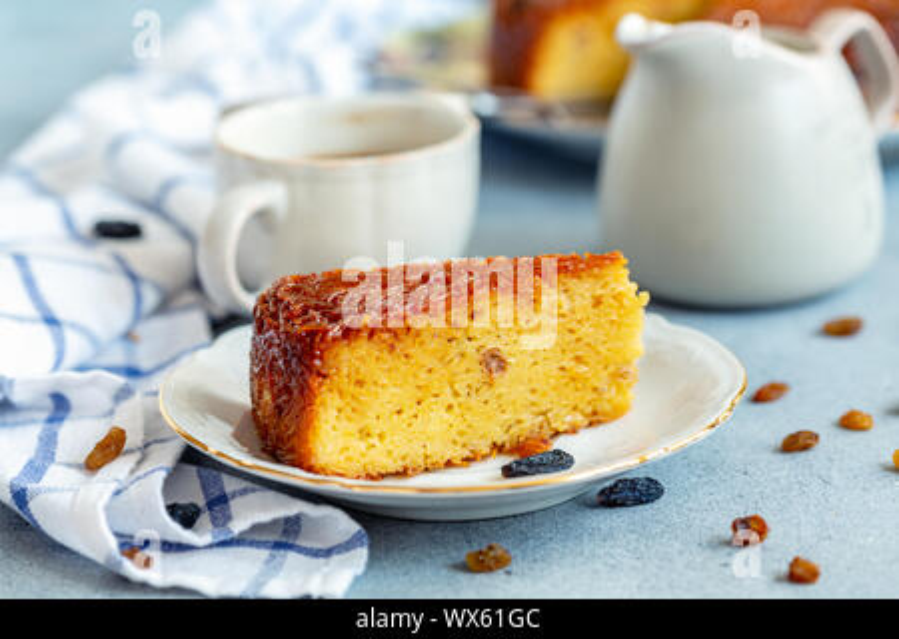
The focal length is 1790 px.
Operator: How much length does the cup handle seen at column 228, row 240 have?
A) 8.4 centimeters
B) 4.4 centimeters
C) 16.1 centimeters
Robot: B
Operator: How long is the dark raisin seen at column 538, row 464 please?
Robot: 2.1 centimeters
